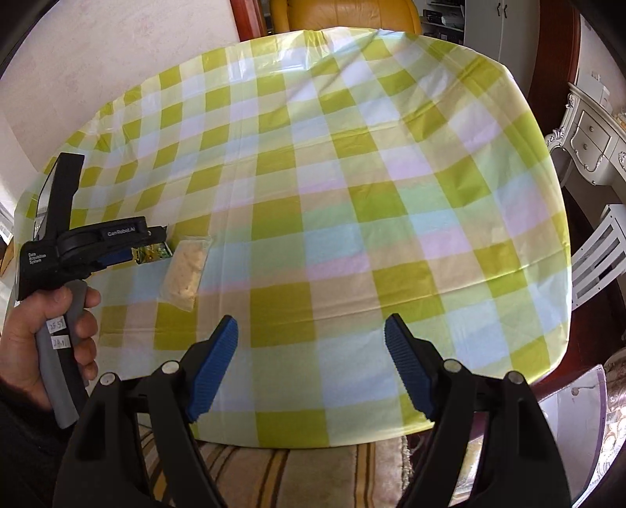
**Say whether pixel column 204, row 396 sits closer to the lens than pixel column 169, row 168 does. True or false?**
True

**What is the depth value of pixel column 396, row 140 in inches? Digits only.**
11.4

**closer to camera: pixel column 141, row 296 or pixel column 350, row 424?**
pixel column 350, row 424

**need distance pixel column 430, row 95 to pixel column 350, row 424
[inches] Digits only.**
15.8

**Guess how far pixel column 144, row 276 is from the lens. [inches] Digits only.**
9.7

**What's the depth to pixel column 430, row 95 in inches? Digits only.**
10.2

